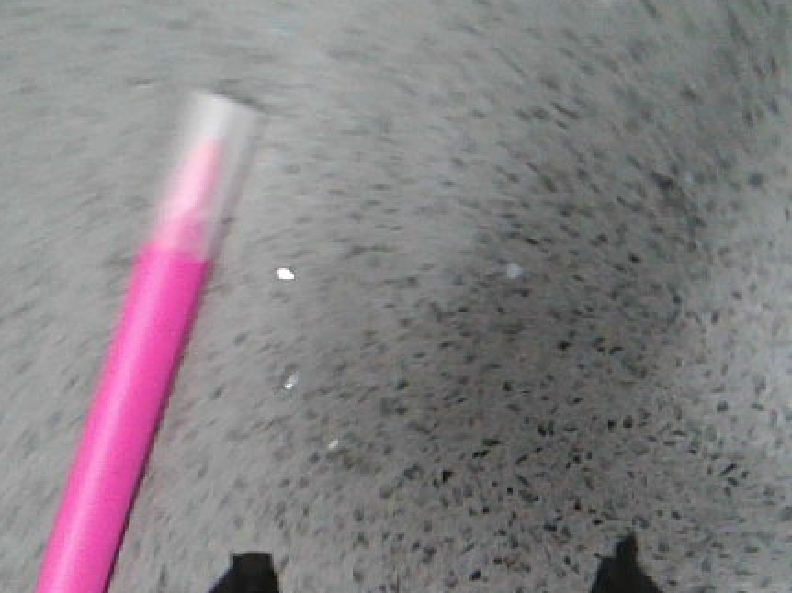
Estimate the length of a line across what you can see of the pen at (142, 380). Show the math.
True size ≈ 1.6 cm
Edges: (103, 367), (167, 389)
Size in pixels = √((167 − 103)² + (389 − 367)²) = 68 px
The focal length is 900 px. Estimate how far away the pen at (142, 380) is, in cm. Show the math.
Depth = focal length × true size ÷ size in pixels = 900 × 1.6 ÷ 68 = 21.2 cm
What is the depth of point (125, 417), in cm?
20.5
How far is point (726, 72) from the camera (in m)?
0.17
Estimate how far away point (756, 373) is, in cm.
17.5
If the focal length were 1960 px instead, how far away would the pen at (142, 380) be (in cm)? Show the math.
Depth = focal length × true size ÷ size in pixels = 1960 × 1.6 ÷ 68 = 46.1 cm
